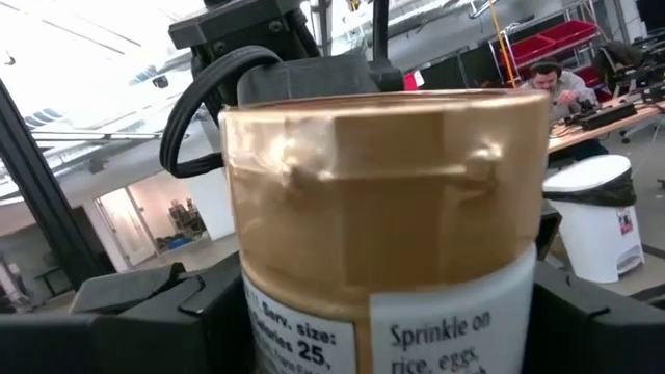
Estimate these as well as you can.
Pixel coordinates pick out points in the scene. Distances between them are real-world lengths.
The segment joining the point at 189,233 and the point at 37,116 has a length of 2.13 metres.
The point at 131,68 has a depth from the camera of 3.71 metres.
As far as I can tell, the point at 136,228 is 4.47 metres from the camera.
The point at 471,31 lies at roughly 4.55 metres from the camera.
